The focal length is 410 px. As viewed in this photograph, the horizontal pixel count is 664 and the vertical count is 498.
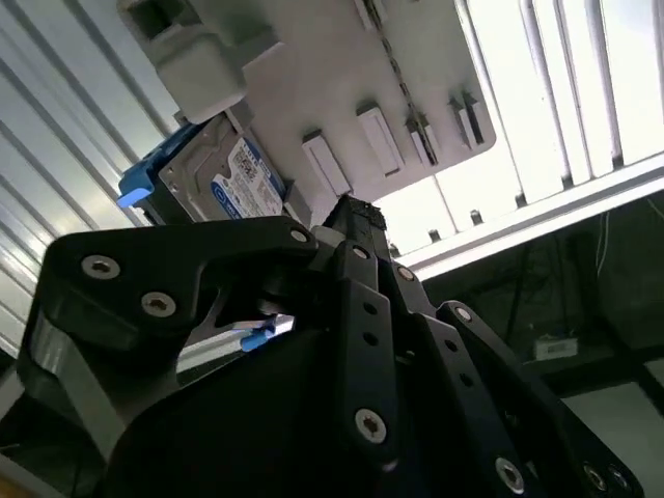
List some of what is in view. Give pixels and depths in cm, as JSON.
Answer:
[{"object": "disk", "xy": [233, 182], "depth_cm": 25.3}]

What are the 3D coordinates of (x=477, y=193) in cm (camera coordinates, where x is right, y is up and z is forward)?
(12.8, 4.7, 35.7)

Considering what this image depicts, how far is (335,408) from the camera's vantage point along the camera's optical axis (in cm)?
6.3

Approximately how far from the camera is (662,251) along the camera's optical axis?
1.335 metres

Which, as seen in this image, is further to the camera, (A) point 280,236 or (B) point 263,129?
(B) point 263,129

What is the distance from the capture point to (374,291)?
0.327 feet

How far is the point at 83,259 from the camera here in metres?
0.071

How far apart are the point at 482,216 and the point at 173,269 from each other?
0.335 metres

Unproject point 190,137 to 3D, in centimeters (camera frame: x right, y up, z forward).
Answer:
(-7.9, 6.2, 23.2)

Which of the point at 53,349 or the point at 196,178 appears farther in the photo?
the point at 196,178

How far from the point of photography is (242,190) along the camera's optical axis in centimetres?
26.1

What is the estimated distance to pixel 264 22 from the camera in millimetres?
282

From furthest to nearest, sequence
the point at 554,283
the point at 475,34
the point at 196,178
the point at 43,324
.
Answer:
the point at 554,283, the point at 475,34, the point at 196,178, the point at 43,324

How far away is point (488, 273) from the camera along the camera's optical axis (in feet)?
4.524

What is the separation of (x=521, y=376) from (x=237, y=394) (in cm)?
7.3

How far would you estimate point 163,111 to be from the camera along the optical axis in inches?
12.76

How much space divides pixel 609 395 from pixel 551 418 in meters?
1.689

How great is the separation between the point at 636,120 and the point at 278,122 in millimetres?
279
